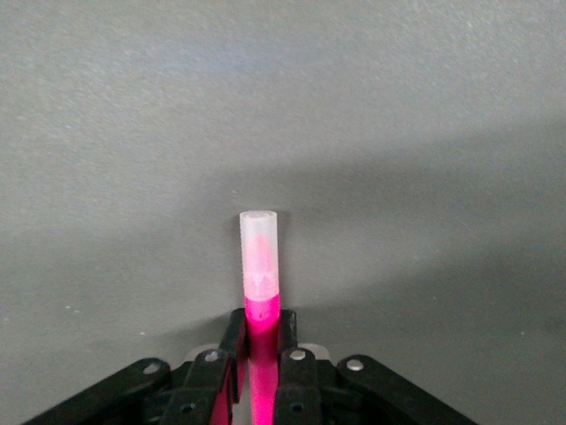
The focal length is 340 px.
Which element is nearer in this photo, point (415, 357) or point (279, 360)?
point (279, 360)

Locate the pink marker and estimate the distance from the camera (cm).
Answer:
[262, 305], 14.0 cm

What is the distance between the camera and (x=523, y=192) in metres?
0.15

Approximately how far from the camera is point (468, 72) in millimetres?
137

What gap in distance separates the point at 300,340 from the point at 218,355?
0.174ft

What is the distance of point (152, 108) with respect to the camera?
0.14 m

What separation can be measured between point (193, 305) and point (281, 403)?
0.260ft

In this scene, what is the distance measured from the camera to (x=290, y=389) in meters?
0.09

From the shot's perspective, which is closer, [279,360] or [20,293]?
[279,360]

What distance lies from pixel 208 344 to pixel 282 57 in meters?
0.13

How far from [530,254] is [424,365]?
72 mm

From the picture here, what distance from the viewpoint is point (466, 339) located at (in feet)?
0.54

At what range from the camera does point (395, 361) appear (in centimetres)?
16.7

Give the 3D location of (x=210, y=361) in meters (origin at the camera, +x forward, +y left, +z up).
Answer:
(0.117, 0.026, -0.050)

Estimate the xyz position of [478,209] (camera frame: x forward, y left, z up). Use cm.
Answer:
(15.1, -8.5, 0.3)

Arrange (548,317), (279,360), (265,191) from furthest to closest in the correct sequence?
(548,317) → (265,191) → (279,360)

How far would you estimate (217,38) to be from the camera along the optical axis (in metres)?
0.13

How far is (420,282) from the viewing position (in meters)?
0.16
